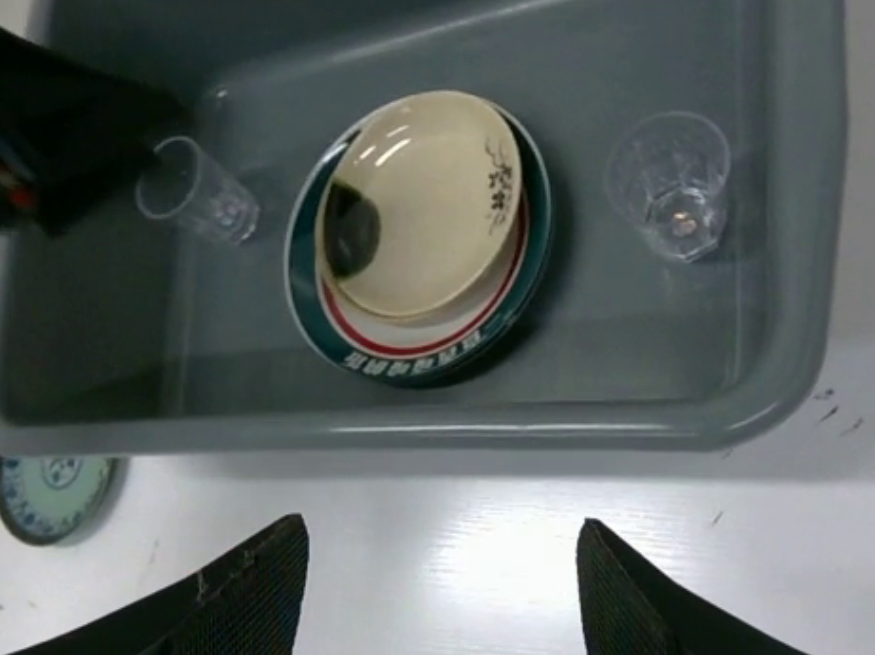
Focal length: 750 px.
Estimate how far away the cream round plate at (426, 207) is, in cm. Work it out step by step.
Real size ≈ 15.8 cm
Opposite edges: (358, 306), (486, 100)
Apparent size = sqrt((486 - 358)^2 + (306 - 100)^2) = 243 px
Depth = focal length * real size / apparent size = 750 * 15.8 / 243 = 48.8 cm
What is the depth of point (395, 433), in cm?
34.5
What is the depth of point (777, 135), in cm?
29.5
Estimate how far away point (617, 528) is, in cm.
44.0
